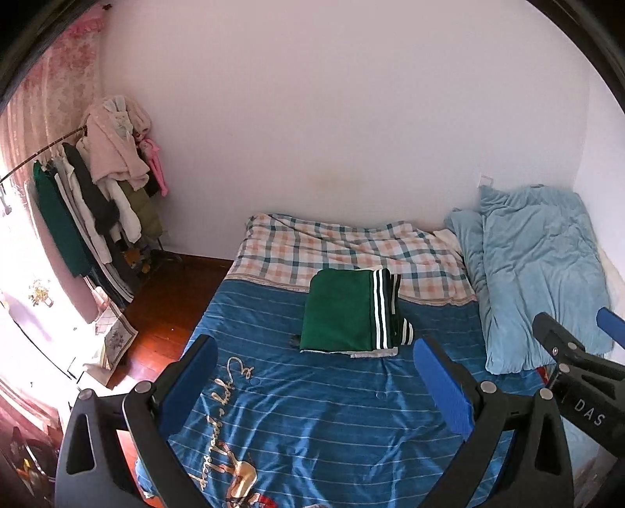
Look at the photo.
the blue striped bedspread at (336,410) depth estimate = 58.0cm
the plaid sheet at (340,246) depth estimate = 112.9cm
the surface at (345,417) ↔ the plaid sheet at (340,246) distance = 76.7cm
